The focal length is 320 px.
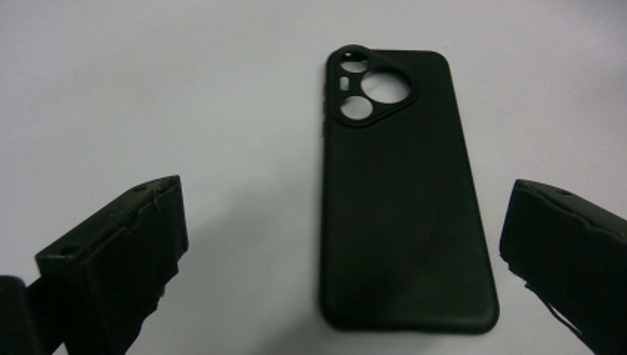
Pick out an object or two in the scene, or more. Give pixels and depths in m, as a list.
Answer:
- case (402, 190): 0.161 m

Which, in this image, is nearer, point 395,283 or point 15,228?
point 395,283

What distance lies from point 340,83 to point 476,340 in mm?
150

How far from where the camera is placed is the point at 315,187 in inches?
6.79

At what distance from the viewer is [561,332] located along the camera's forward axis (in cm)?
14.0

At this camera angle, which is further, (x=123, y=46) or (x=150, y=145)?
(x=123, y=46)

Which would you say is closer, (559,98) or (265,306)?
(265,306)

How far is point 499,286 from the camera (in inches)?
5.84

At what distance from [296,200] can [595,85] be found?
204 millimetres

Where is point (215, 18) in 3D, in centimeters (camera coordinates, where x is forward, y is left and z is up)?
(23.6, 7.3, 11.8)

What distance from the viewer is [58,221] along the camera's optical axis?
0.17m

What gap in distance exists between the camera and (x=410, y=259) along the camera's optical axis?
145 millimetres

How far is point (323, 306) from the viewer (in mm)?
140

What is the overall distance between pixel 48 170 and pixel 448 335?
22.4cm

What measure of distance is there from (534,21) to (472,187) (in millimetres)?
158

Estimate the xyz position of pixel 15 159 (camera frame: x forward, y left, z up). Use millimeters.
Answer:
(183, 171, 11)

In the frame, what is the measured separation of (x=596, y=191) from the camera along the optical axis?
0.556 ft

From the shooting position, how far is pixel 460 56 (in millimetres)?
215
